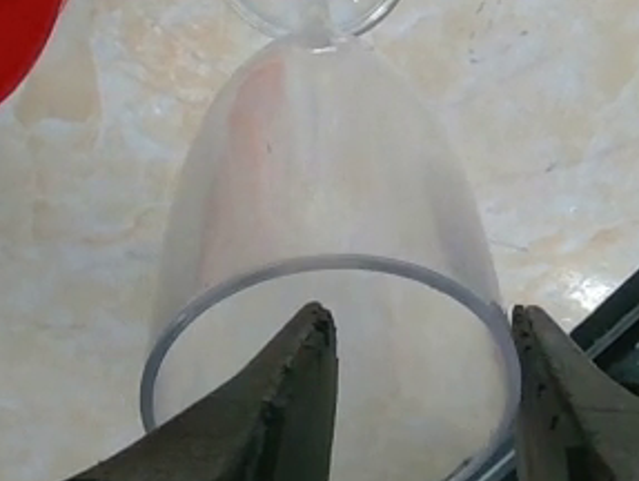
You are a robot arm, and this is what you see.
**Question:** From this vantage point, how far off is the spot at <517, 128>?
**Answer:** 33.4 centimeters

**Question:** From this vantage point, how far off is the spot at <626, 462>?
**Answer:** 8.0 centimeters

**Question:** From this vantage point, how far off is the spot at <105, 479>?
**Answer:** 8.3 centimeters

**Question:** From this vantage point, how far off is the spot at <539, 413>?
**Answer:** 11.1 centimeters

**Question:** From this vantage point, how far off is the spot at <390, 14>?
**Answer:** 30.7 centimeters

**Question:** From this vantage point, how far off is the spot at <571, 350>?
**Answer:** 11.7 centimeters

